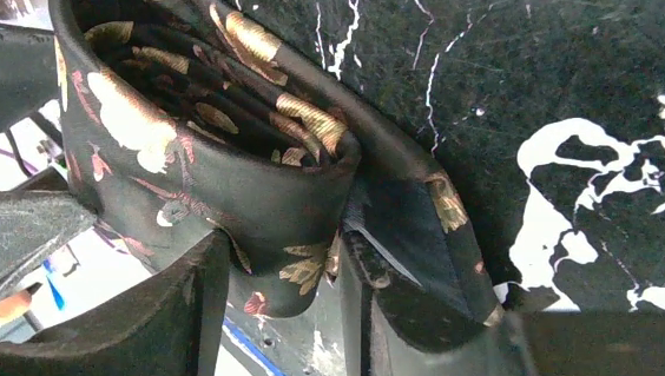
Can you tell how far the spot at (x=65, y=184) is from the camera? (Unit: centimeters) Around 39.3 centimeters.
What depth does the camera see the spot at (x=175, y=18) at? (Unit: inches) Close to 6.0 inches.
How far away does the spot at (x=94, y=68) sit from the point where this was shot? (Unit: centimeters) The spot at (x=94, y=68) sits about 12.2 centimeters away.
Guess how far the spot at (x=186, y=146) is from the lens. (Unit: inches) It's roughly 4.7 inches from the lens.
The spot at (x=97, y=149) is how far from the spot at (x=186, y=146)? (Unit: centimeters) Straight line: 3.4 centimeters.
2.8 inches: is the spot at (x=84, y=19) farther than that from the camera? Yes
